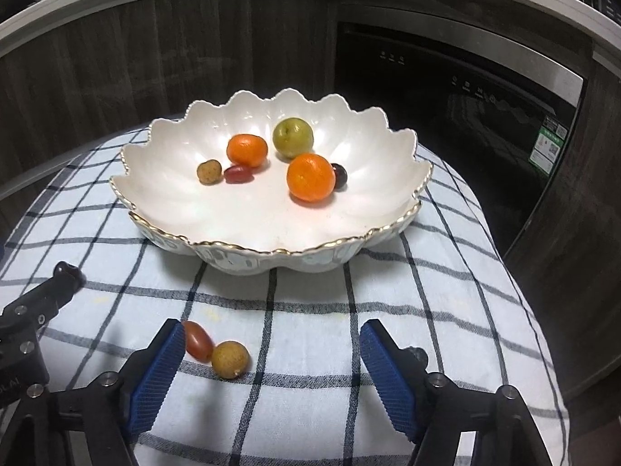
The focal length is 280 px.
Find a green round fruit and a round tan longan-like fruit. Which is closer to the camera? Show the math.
Green round fruit: pixel (292, 137), depth ~ 29.0 cm
Round tan longan-like fruit: pixel (230, 359), depth ~ 15.0 cm
Compare the depths: 15.0 < 29.0
Answer: round tan longan-like fruit
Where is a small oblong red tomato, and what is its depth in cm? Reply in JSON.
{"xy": [198, 340], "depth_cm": 16.3}
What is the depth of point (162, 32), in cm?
44.5
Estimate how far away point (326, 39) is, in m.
0.593
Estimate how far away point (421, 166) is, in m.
0.205
